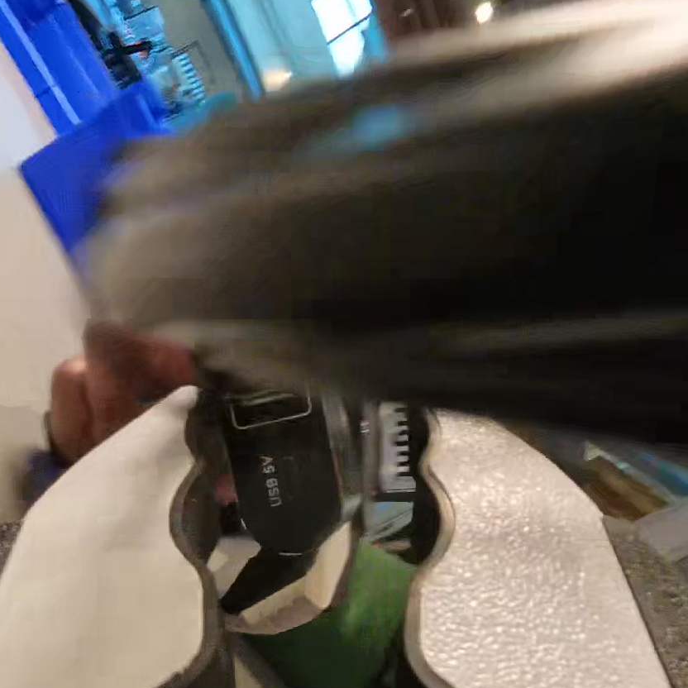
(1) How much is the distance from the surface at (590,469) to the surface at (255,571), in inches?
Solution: 200.2
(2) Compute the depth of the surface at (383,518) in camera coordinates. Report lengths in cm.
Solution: 42.8
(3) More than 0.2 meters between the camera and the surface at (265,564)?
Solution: No.
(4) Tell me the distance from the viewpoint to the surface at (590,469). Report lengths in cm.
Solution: 482.2
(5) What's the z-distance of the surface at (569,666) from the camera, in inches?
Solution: 2.7
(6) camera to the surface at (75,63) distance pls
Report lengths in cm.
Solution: 87.3
